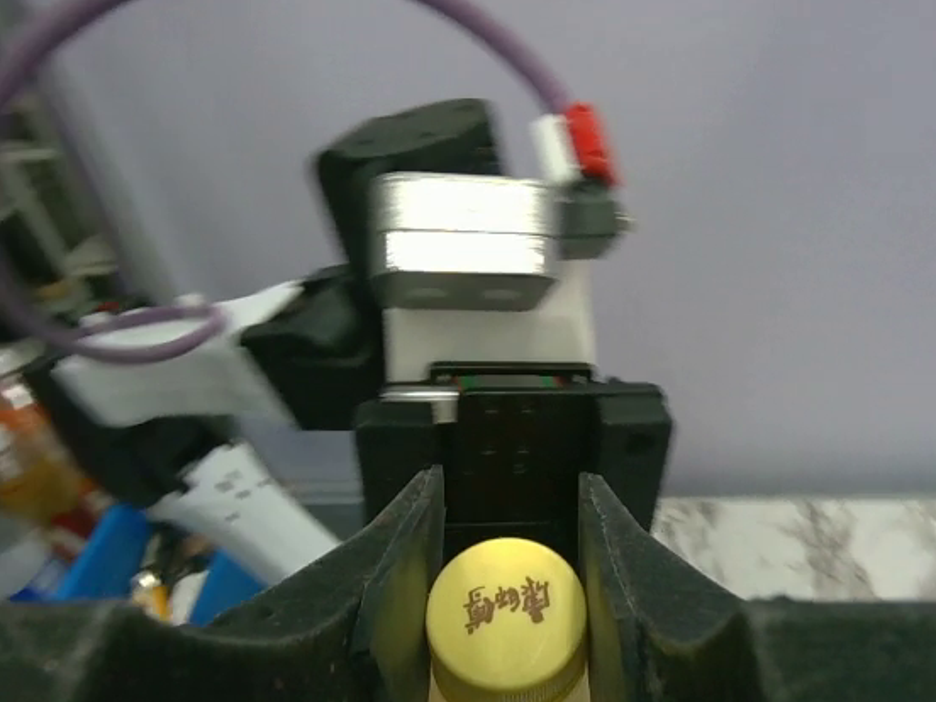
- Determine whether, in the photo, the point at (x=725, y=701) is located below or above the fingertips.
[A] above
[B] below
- B
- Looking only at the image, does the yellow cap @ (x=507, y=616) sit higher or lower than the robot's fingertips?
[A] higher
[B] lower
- B
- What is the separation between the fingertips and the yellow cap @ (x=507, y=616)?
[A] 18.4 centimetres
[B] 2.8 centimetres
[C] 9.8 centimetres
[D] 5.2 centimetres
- D
